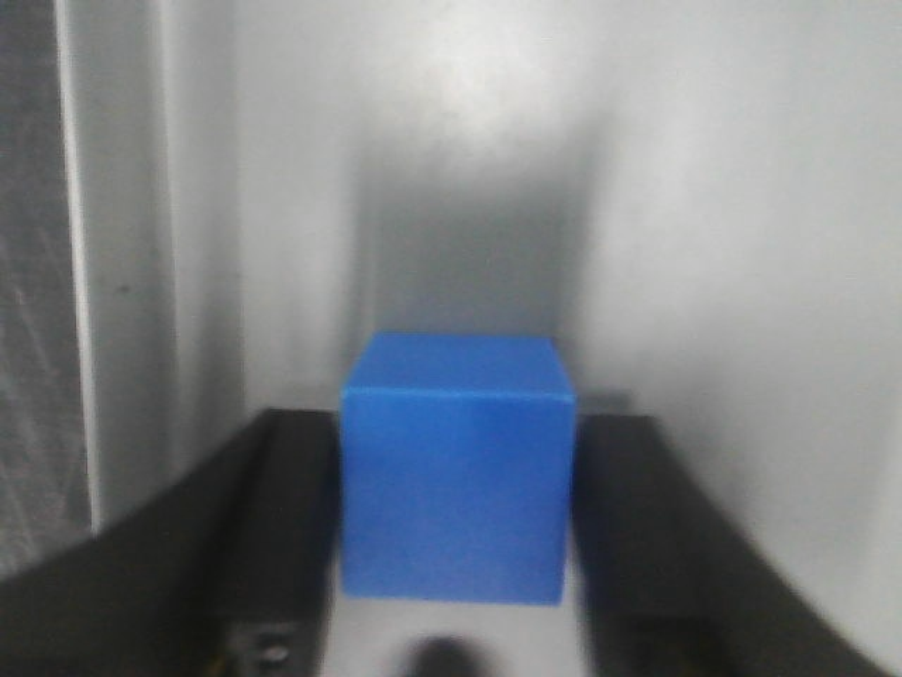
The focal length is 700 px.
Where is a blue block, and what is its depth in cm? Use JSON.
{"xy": [458, 422], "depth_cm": 10.5}
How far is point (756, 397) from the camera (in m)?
0.134
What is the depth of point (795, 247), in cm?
12.7
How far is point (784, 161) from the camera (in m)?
0.124
